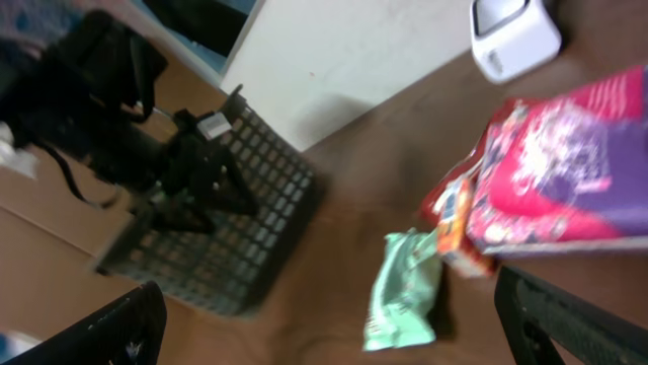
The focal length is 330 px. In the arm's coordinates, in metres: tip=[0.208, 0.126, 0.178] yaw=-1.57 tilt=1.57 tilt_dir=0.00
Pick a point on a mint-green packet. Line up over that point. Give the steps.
Mint-green packet: pixel (406, 285)
Going straight down, the gripper lands: below the image
Error right in the image ≈ -0.049 m
Error up in the image ≈ 0.158 m
Image right, in the arm's axes = (cos(yaw), sin(yaw)) = (cos(-1.57), sin(-1.57)) = (0.001, -1.000)
Image up, in the arm's axes = (-sin(yaw), cos(yaw)) = (1.000, 0.001)
Move = error right × image right + error up × image up = -0.049 × (0.001, -1.000) + 0.158 × (1.000, 0.001) = (0.158, 0.049) m
New position = tip + move = (0.208, 0.126) + (0.158, 0.049) = (0.366, 0.175) m
Distance to move = √(0.158² + 0.049²) = 0.165 m
Lined up to begin with (within 0.02 m)? 0.165 ≥ 0.02, so no
